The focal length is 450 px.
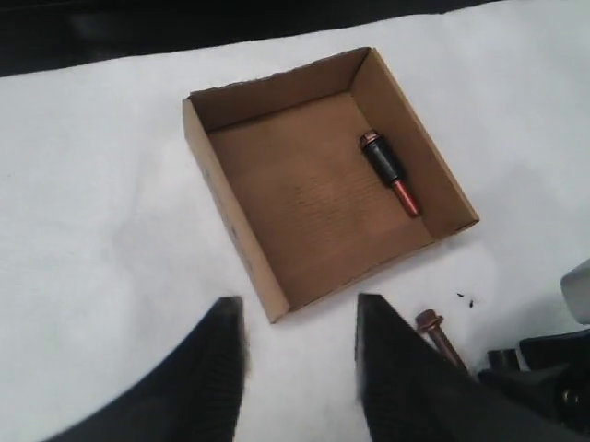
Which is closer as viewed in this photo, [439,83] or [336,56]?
[336,56]

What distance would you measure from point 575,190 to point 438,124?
13.3 centimetres

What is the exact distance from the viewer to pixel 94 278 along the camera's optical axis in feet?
0.946

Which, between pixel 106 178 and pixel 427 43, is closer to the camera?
pixel 106 178

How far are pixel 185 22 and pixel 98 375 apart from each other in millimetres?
273

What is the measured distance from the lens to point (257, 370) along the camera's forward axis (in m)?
0.289

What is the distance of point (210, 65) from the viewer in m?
0.364

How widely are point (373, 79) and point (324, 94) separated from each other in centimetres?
4.4

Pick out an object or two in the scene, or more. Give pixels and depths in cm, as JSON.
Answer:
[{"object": "cardboard box", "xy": [230, 221], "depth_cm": 29.5}]

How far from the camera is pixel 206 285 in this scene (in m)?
0.301

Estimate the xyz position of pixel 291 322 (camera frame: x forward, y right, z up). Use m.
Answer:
(0.304, -0.003, -0.081)

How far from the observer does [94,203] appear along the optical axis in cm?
30.5

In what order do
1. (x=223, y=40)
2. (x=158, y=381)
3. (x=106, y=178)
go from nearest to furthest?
(x=158, y=381), (x=106, y=178), (x=223, y=40)

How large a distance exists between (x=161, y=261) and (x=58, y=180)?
0.088 m

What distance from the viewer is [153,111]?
0.339 m

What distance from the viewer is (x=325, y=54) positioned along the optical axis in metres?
0.394

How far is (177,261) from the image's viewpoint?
303mm

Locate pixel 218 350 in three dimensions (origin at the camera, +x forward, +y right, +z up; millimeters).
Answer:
(88, -15, -29)
